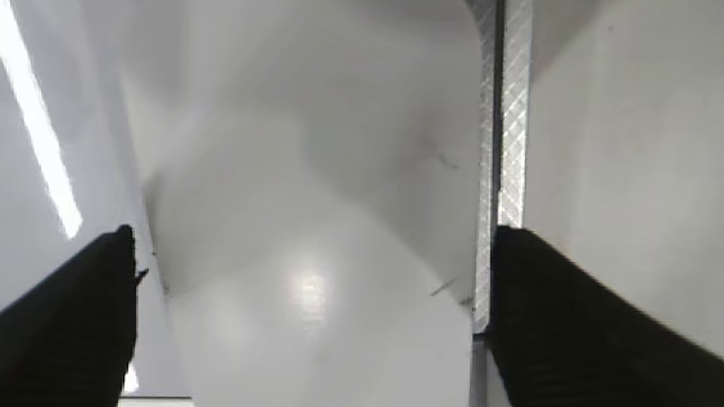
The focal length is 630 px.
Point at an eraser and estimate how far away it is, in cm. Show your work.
Position in the image: (313, 203)
Edges: (149, 215), (471, 215)
Apparent size = 471 - 149 = 322 px
Actual size ~ 6.2 cm
Distance from the camera = focal length * actual size / apparent size = 630 * 6.2 / 322 = 12.1 cm
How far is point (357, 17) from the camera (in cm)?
10.8
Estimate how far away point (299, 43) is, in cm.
11.0
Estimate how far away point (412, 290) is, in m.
0.12
